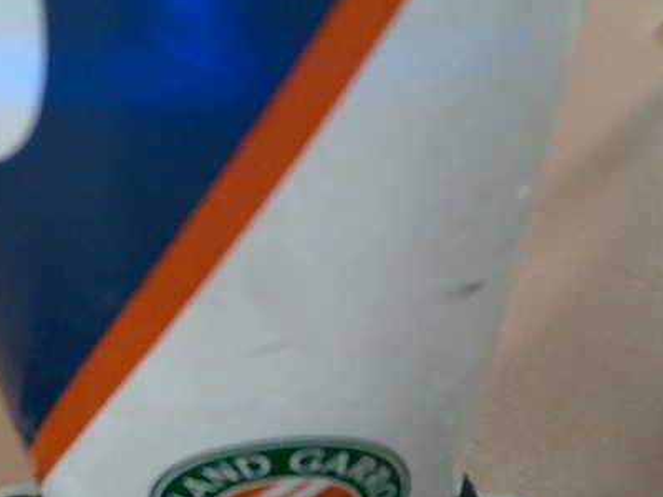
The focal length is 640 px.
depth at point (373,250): 7 centimeters
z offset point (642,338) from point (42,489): 23 centimeters
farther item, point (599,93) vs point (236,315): Point (599,93)
